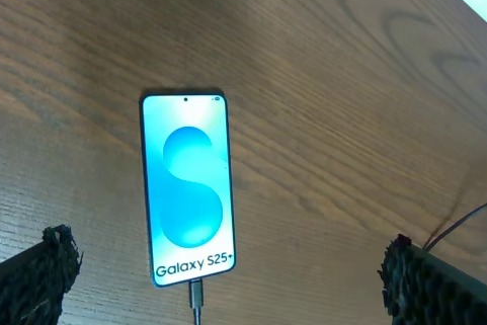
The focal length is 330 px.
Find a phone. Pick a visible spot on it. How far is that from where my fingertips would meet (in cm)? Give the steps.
Where the fingertips would meet: pixel (226, 259), depth ≈ 9.5 cm
Phone: pixel (184, 124), depth ≈ 27.3 cm
Forward = object depth - fingertip depth = 27.3 - 9.5 = 17.8 cm
Right of the fingertips ≈ -3.6 cm
Down from the fingertips ≈ -5.0 cm
Straight-line distance = √(forward² + right² + down²) = √(17.8² + (-3.6)² + (-5.0)²) = 18.8 cm
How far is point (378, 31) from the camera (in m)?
0.39
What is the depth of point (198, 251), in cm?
27.8
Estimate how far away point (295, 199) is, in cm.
33.3
